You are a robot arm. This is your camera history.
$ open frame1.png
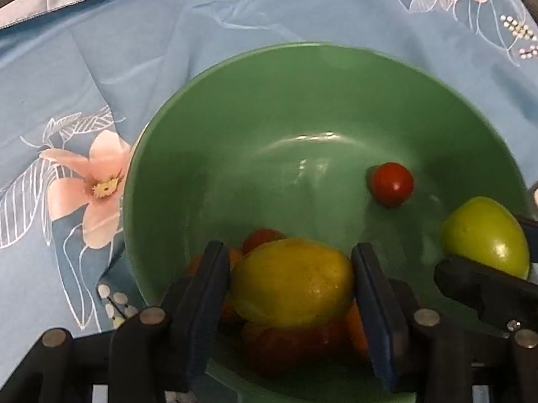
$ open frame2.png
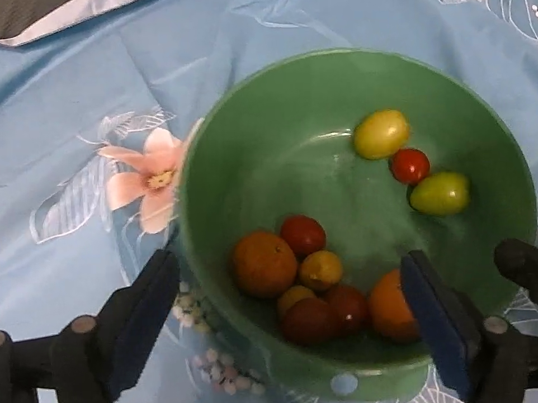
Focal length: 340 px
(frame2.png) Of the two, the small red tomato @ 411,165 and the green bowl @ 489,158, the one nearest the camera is the green bowl.
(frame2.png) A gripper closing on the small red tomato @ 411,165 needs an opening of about 2.9 centimetres.
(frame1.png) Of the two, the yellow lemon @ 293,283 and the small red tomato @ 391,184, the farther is the small red tomato.
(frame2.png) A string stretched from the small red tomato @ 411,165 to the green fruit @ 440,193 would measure 3.2 centimetres.
